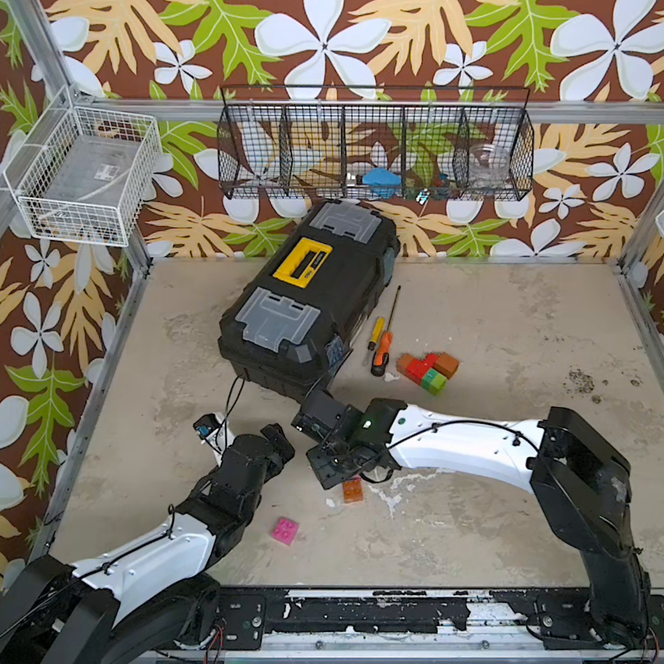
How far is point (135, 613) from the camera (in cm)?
51.2
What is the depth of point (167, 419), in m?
0.97
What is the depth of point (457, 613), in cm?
76.9
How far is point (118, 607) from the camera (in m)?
0.45
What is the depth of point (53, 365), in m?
0.92
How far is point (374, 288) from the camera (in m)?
1.03
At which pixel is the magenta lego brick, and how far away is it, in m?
(284, 530), 0.825 m
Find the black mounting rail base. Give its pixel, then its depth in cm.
(556, 622), 75.3 cm
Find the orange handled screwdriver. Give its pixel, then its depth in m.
(384, 346), 1.056 m
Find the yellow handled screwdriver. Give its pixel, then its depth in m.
(379, 327), 1.092 m
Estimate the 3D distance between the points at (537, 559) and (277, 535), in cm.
42.0
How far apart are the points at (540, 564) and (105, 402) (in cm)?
84.2
